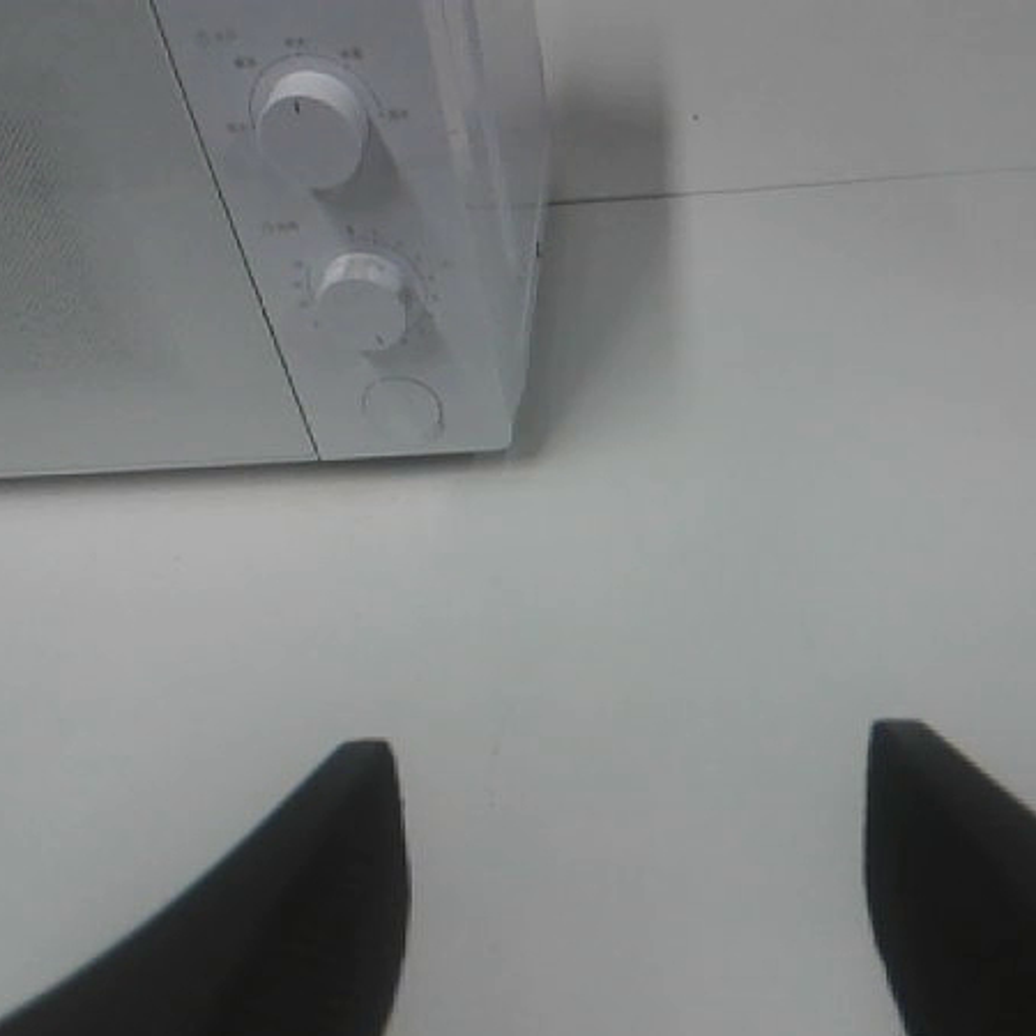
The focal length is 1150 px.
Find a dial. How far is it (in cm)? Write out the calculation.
Pixel: (314, 132)
Endpoints: (313, 61), (313, 189)
Apparent size = 189 - 61 = 128 px
Actual size ≈ 4.4 cm
Distance = focal length · actual size / apparent size = 1150 · 4.4 / 128 = 39.5 cm
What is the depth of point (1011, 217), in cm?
67.2
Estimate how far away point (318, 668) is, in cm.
48.1
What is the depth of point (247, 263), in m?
0.47
